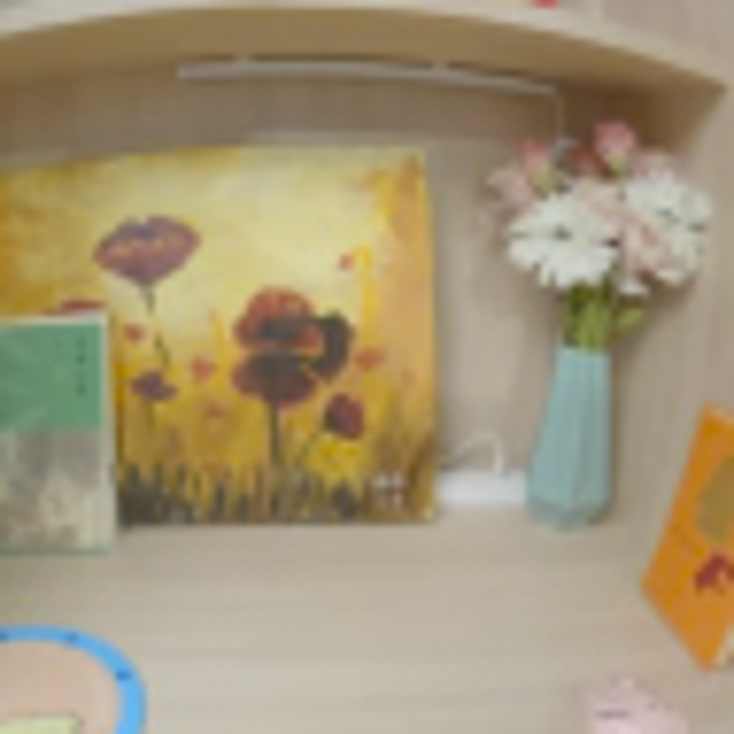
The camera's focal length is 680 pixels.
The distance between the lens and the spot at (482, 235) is 75.9 centimeters.
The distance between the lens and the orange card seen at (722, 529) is 50.3 centimeters.
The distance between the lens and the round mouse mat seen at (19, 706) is 39.7 centimeters.
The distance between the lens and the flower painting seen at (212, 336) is 67.7 centimeters.
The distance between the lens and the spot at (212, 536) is 67.1 centimeters.
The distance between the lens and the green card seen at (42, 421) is 61.7 centimeters.
